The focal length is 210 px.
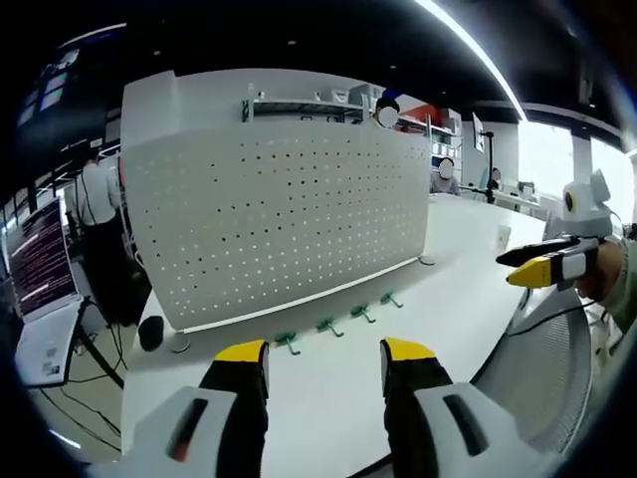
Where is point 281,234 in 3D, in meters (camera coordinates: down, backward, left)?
(-0.017, -0.383, 0.075)

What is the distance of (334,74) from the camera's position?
259.0 cm

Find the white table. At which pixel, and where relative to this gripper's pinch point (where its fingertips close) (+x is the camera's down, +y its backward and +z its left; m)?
(448, 289), offset (0.064, -0.329, -0.320)

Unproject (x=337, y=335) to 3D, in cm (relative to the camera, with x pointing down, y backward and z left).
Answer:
(16.5, -35.6, -2.9)

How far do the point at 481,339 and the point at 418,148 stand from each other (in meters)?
0.481

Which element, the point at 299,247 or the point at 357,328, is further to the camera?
the point at 299,247

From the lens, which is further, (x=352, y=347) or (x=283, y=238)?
(x=283, y=238)

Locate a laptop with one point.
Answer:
(40, 278)

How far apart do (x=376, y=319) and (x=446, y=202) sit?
1459mm

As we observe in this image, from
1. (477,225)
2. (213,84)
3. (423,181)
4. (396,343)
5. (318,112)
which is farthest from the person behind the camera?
(318,112)

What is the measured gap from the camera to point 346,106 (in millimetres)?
2338

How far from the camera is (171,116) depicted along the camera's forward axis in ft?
5.785

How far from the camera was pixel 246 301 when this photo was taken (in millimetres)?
392

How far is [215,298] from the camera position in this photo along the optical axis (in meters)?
0.358

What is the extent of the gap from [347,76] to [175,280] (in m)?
3.769

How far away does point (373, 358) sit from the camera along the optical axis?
0.300m

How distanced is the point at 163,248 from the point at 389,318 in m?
0.441

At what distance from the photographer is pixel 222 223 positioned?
32.6cm

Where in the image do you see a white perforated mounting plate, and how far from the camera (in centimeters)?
[279, 219], 37.2 centimeters

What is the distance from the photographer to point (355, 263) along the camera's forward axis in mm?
495
